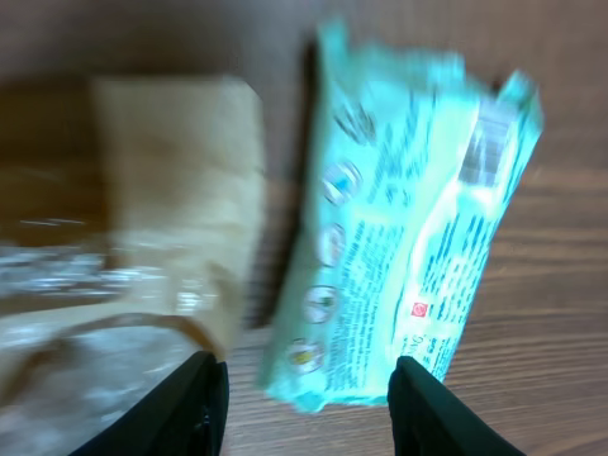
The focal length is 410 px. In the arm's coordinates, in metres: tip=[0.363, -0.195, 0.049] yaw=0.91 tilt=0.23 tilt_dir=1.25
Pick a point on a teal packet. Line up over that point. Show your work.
Teal packet: pixel (423, 141)
Spot straight below the gripper: (267, 261)
Gap right in the image ≈ 0.043 m
Gap up in the image ≈ 0.047 m
Image right, in the arm's axes = (cos(yaw), sin(yaw)) = (cos(0.91), sin(0.91)) = (0.614, 0.790)
Image up, in the arm's axes = (-sin(yaw), cos(yaw)) = (-0.790, 0.614)
Move = gap right * image right + gap up * image up = 0.043 * (0.614, 0.790) + 0.047 * (-0.790, 0.614) = (-0.011, 0.063) m
New position = tip + move = (0.363, -0.195) + (-0.011, 0.063) = (0.352, -0.132) m
Length of the move = sqrt((-0.011)^2 + 0.063^2) = 0.064 m
Already lined up (within 0.02 m)? 0.064 >= 0.02, so no
